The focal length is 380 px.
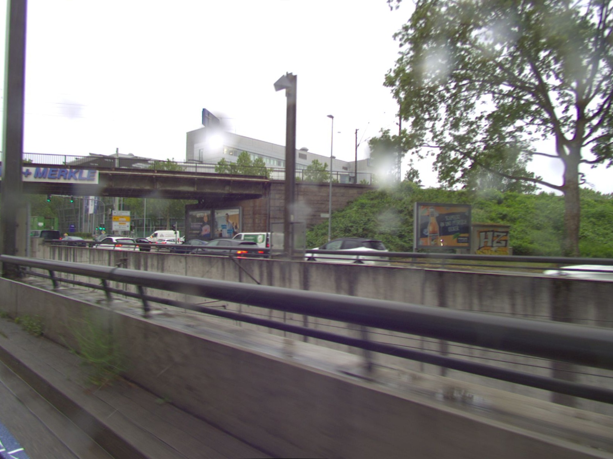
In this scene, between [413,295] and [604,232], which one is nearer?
[413,295]

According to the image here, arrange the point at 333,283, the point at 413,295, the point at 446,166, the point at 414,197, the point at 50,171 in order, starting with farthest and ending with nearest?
the point at 414,197
the point at 50,171
the point at 446,166
the point at 333,283
the point at 413,295

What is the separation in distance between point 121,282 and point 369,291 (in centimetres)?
1488

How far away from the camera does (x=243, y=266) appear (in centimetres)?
1396

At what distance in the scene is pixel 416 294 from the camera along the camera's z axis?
986 cm

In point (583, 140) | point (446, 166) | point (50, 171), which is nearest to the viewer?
point (583, 140)

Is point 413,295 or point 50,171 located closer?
point 413,295

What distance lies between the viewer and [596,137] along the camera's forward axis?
2010 centimetres

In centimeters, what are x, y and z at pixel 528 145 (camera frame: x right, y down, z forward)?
(1145, -423, 2031)

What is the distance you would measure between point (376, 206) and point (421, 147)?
25.7 ft

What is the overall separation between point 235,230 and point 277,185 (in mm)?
5457

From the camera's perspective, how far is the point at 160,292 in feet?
57.1

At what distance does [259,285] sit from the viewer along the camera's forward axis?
1339cm

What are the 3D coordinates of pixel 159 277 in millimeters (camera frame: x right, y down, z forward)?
(-6838, 2185, 17516)

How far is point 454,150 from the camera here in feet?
72.9

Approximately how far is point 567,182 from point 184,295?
19.2 m

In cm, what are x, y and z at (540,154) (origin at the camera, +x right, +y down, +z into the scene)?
(1201, -378, 2030)

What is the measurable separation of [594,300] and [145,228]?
6241 cm

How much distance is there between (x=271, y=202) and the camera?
32294 millimetres

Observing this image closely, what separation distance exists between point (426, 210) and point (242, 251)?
13.8m

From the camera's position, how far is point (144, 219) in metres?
61.1

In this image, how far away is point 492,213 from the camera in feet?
110

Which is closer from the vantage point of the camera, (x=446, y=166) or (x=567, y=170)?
(x=567, y=170)
